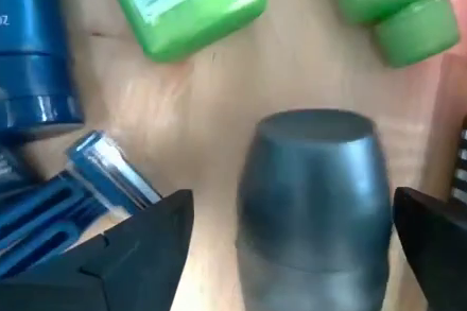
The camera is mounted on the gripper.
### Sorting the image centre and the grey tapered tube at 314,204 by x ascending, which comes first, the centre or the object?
the centre

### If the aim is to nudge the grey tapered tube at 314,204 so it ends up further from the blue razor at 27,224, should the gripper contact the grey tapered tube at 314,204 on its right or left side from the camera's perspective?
left

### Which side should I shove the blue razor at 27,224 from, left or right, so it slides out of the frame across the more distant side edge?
left

